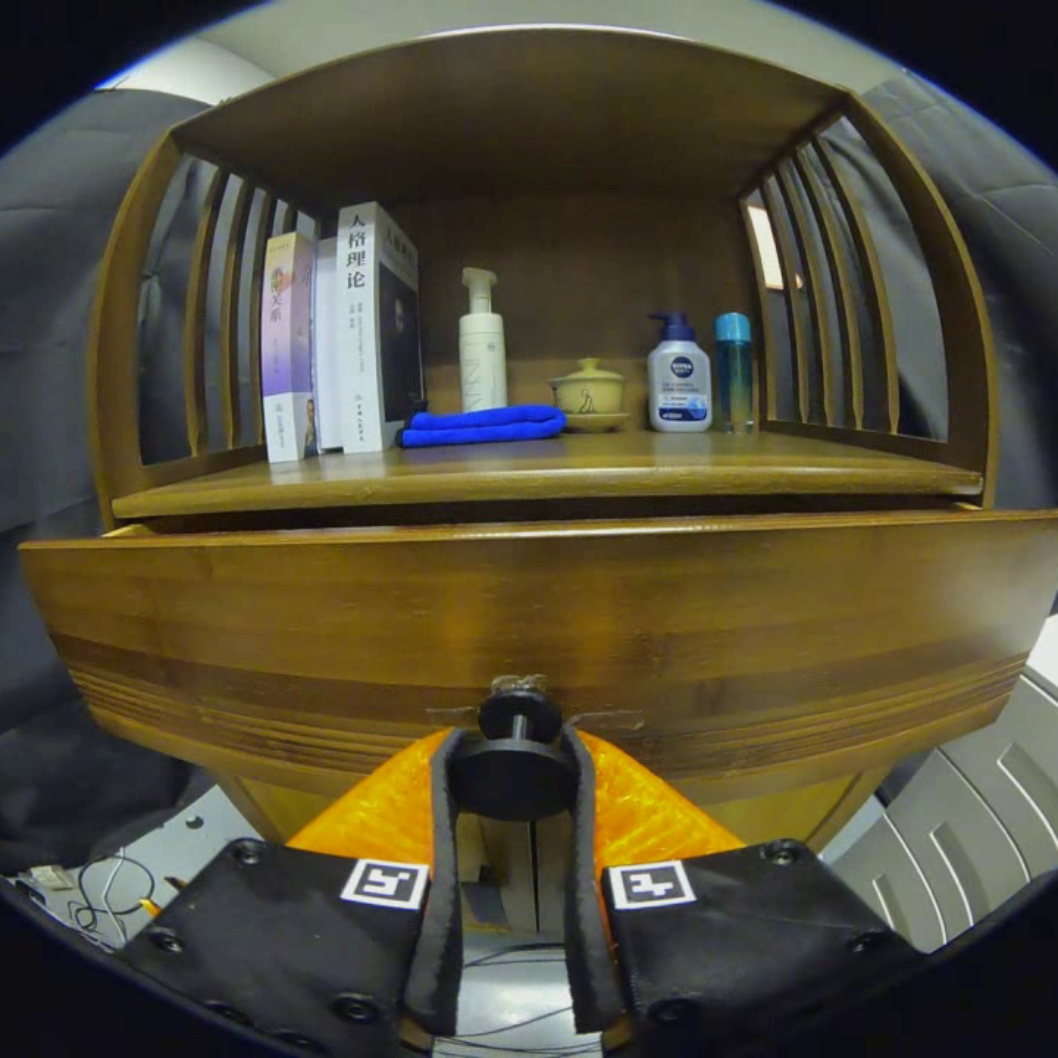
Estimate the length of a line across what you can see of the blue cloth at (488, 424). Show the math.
True size ~ 13.4 cm
Edge pixels: (402, 431), (565, 419)
Apparent size = sqrt((565 - 402)**2 + (431 - 419)**2) = 163 px
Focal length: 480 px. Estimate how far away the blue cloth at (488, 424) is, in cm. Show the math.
Depth = focal length * true size / apparent size = 480 * 13.4 / 163 = 39.5 cm
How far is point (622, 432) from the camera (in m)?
0.45
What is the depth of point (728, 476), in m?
0.19
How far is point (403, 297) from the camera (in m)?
0.41
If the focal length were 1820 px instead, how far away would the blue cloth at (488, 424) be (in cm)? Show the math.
Depth = focal length * true size / apparent size = 1820 * 13.4 / 163 = 149.6 cm
